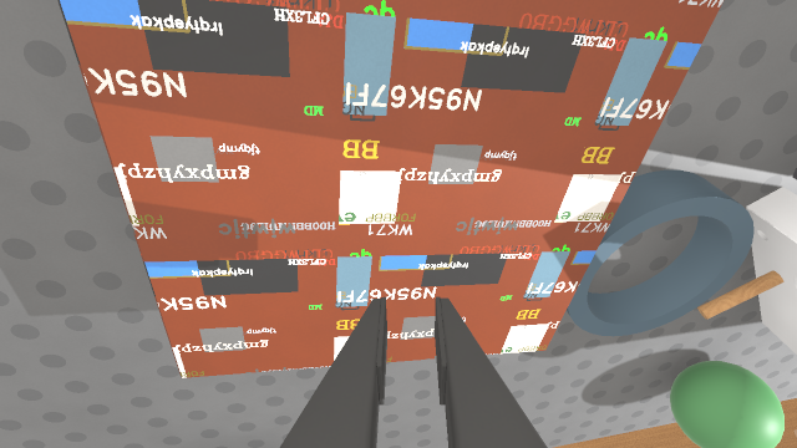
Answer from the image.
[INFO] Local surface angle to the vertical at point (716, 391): 1°
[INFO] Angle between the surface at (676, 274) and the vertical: 0°
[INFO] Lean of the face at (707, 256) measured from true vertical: 0°
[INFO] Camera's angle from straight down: 39°
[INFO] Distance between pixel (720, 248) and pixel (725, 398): 136 mm
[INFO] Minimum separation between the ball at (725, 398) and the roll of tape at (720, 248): 97 mm
